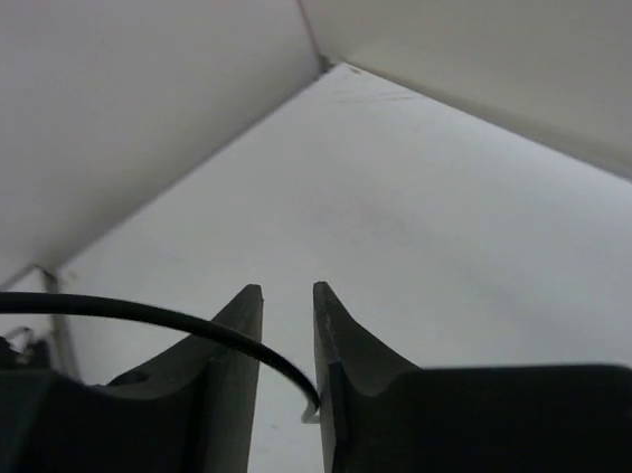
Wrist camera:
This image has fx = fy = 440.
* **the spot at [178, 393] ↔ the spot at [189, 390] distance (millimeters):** 5
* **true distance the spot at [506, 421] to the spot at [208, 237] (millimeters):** 705
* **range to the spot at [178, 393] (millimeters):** 60
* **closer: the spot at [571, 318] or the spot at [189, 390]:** spot at [189, 390]
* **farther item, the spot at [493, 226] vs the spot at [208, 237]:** spot at [208, 237]
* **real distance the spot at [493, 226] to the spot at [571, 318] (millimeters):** 140
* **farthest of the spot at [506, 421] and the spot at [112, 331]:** spot at [112, 331]
